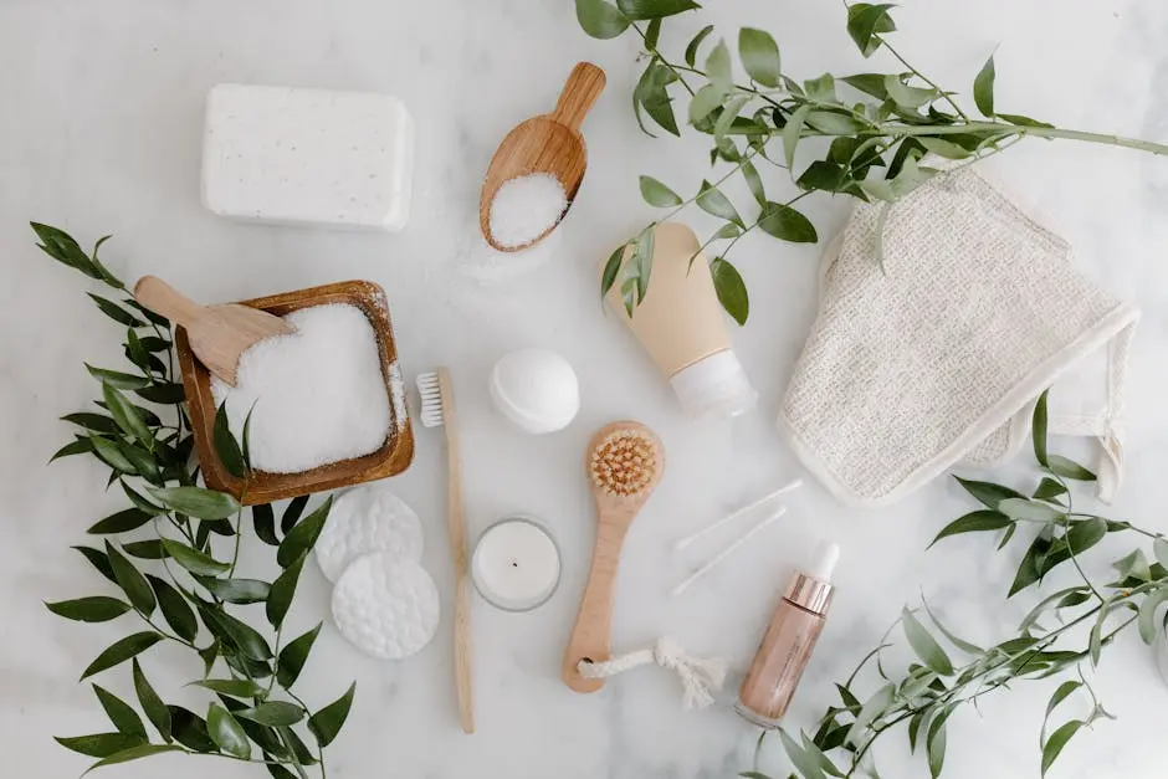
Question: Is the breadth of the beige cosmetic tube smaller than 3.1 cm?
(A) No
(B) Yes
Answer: (A) No

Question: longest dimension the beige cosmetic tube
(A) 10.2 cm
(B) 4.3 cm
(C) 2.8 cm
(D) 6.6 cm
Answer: (A) 10.2 cm

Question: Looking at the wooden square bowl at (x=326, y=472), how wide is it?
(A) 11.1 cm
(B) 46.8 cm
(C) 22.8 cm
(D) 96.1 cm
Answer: (A) 11.1 cm

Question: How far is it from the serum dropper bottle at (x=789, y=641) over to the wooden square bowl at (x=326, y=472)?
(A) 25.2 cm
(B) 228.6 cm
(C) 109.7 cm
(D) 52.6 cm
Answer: (A) 25.2 cm

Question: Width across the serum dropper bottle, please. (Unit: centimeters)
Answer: 2.5 cm

